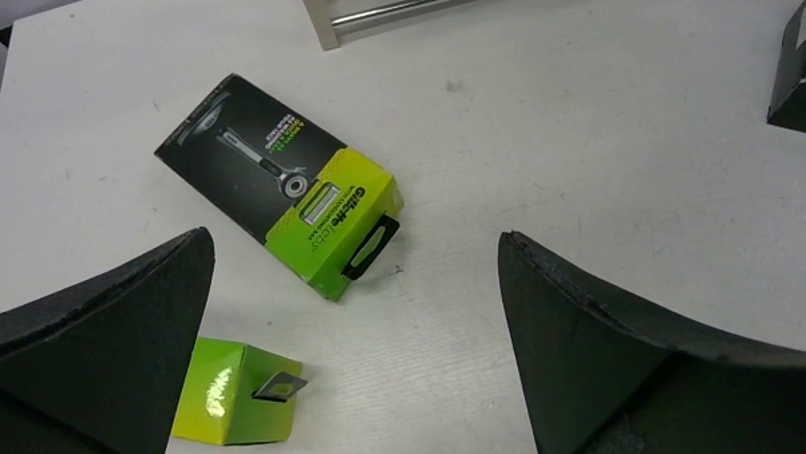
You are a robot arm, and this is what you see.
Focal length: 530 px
measured fingertip distance to the black box @ (279, 181) (mm) = 254
